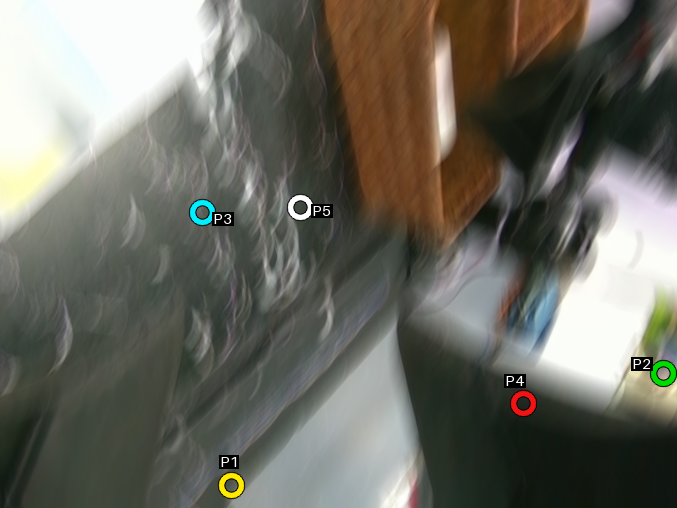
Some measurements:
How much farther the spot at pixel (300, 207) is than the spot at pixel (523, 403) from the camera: twenty-seven centimetres.
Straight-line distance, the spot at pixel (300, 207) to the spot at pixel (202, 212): nine centimetres.
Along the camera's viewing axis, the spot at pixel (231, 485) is forty centimetres out.
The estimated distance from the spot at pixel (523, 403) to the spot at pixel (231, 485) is forty centimetres.
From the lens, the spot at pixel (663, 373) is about two hundred seventy-two centimetres away.
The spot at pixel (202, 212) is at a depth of twenty-seven centimetres.
